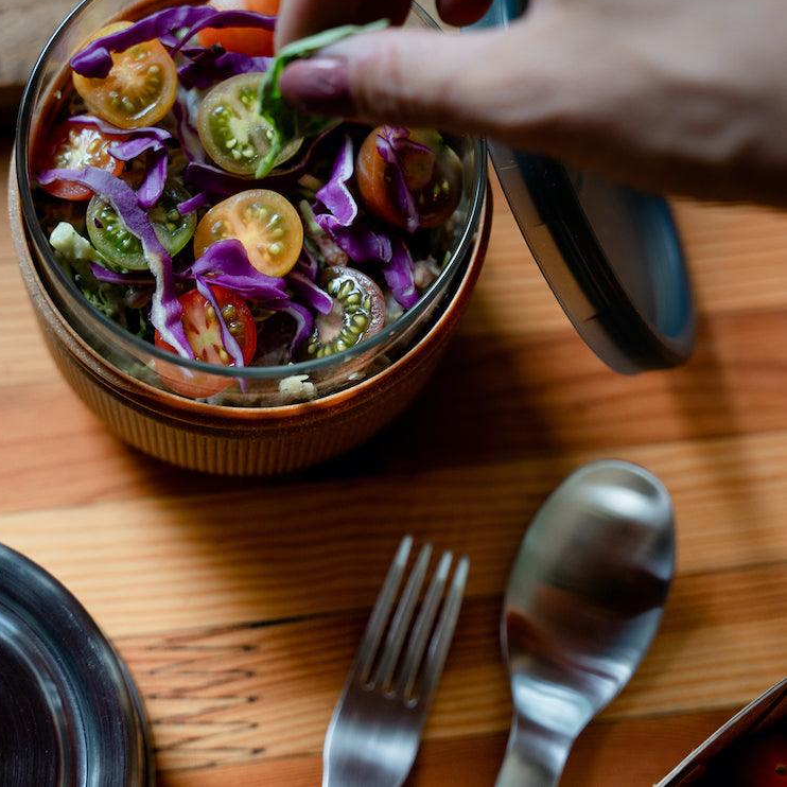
- How far should the jaws open to grab the green cherry tomato slice at (129,243)? Report lengths in inches.
- Just about 1.2 inches.
- 0.5 inches: is the yellow cherry tomato slice at (130,83) wider than that?
- Yes
- depth of the shredded purple cabbage at (149,242)
Report lengths in inches.
- It's roughly 18.2 inches from the lens.
- Tell me the width of the cherry tomato half at (208,342) in the real world. Report lengths in inches.
- Somewhere near 1.0 inches.
